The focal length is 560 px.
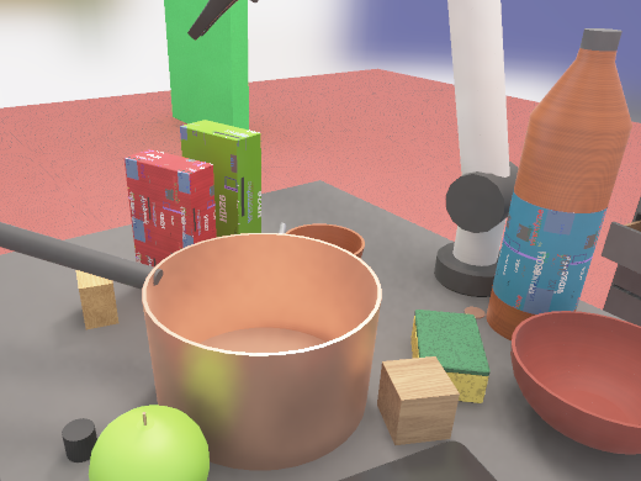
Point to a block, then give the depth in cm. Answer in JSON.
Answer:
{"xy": [96, 300], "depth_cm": 57.8}

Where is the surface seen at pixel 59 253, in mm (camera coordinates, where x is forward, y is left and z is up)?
(479, 230, -11)

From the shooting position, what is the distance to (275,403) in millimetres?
402

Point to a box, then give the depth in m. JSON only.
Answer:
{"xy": [169, 204], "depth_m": 0.595}

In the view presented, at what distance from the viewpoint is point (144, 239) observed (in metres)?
0.64

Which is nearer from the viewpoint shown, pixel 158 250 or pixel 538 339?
pixel 538 339

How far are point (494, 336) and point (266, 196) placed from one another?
18.96 inches

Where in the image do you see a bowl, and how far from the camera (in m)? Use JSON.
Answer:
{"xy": [603, 381], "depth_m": 0.540}

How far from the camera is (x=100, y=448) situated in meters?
0.36

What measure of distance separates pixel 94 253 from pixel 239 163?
0.686 feet

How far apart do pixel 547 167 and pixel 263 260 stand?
0.940ft

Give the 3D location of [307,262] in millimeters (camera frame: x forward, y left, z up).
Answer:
(561, 13, -22)

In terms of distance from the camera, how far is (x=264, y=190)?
2.86m

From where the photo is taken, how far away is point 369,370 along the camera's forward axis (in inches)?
18.43

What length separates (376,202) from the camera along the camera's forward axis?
2.77 meters

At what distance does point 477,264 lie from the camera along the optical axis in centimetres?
68.8

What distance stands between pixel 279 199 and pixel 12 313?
18.41 inches

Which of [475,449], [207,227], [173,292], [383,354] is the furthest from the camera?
[207,227]

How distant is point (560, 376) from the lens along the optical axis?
1.789ft
